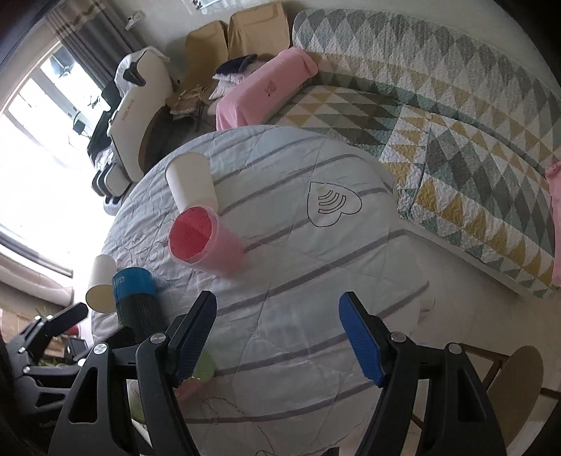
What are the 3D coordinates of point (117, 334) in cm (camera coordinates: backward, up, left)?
(-10.1, -6.0, 10.3)

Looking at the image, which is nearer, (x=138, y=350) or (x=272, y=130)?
(x=138, y=350)

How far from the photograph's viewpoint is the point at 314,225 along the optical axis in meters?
0.24

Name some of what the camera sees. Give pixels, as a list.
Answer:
- bright window (39,116)

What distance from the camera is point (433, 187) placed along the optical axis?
1.735 feet

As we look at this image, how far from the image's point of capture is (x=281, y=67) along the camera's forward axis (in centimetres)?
76.1

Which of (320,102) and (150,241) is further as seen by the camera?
(320,102)

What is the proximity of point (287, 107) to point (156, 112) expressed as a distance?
1.20 m

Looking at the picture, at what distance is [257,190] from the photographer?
0.28 metres

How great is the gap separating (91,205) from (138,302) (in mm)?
2670

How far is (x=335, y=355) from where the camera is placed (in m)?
0.18

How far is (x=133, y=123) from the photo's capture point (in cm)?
116.9

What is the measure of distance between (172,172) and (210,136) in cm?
15.3

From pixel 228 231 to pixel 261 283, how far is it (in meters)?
0.07

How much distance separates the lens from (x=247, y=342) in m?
0.21

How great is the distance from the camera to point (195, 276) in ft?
0.86

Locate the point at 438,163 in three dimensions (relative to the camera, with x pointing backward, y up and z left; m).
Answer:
(-0.547, 0.257, -0.543)

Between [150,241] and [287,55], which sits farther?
[287,55]
